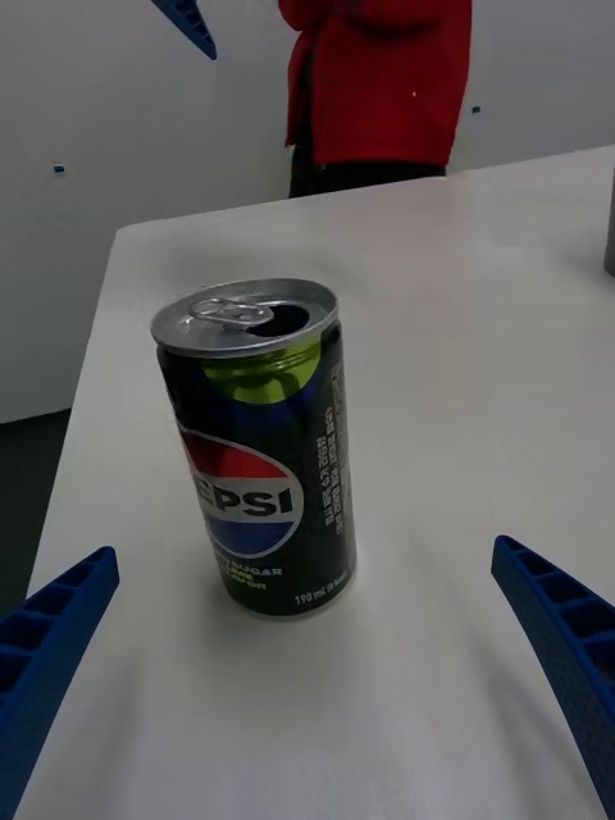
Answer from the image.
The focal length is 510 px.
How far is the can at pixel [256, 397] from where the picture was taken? approximately 125 mm
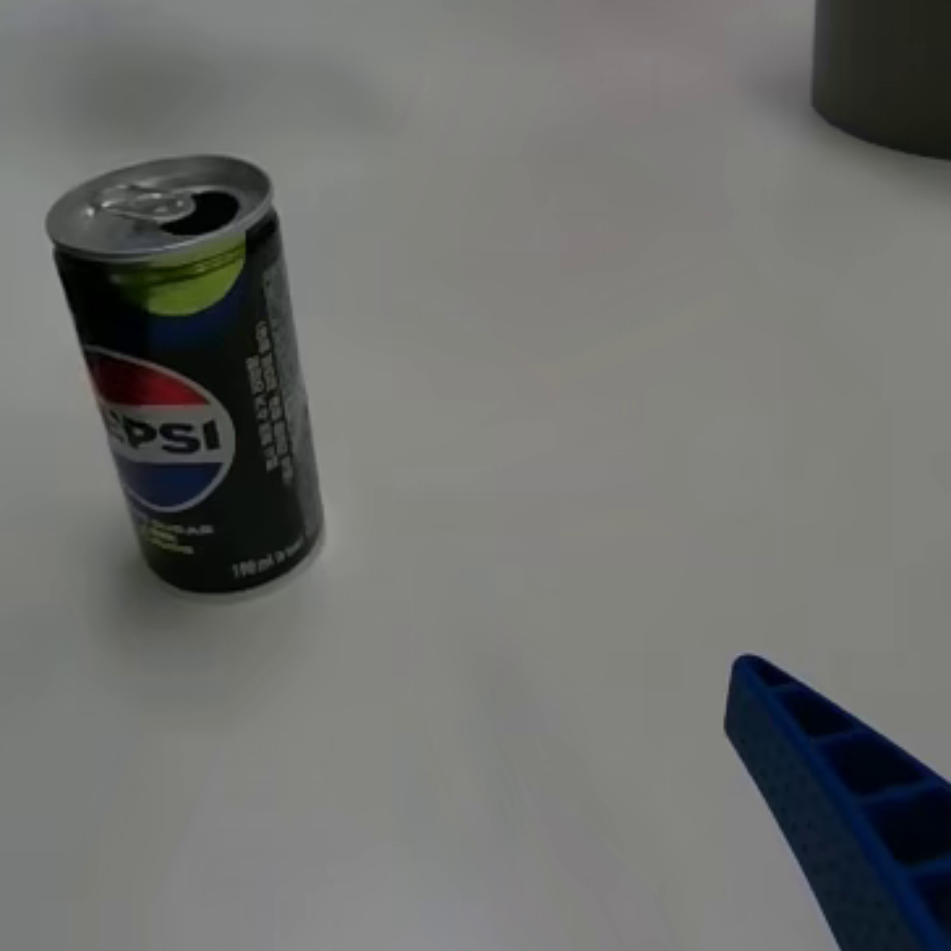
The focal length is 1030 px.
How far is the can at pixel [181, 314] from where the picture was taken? approximately 221 mm
